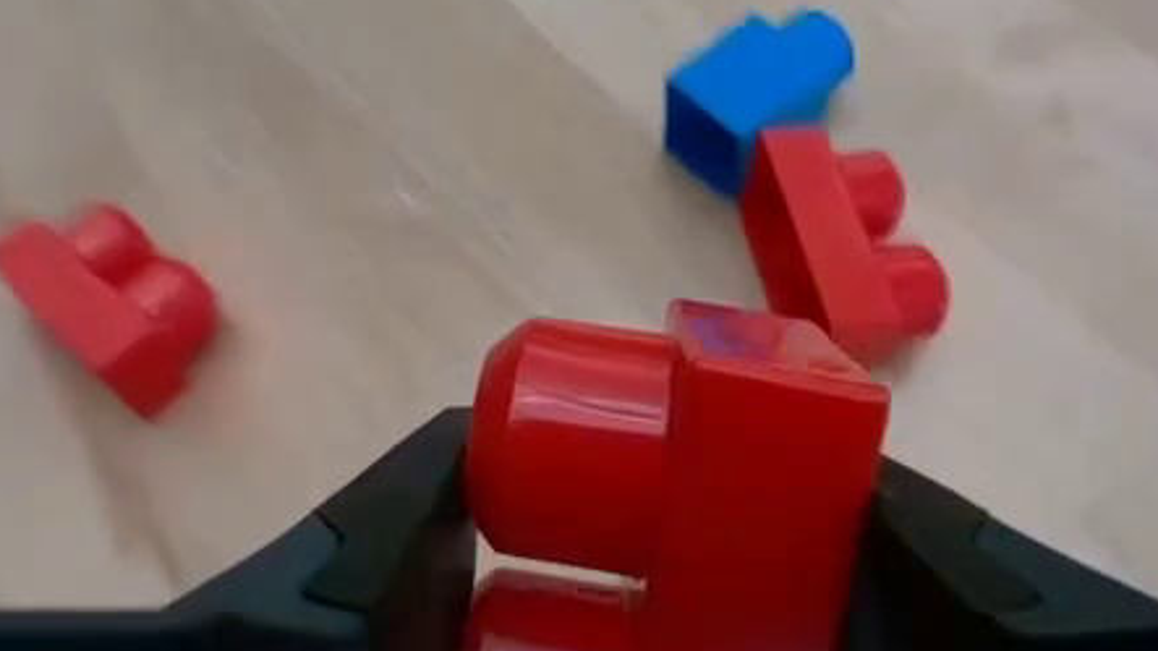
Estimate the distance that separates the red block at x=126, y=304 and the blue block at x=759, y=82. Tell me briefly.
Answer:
Roughly 189 millimeters in a straight line.
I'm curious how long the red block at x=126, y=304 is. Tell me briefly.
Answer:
62 millimeters.
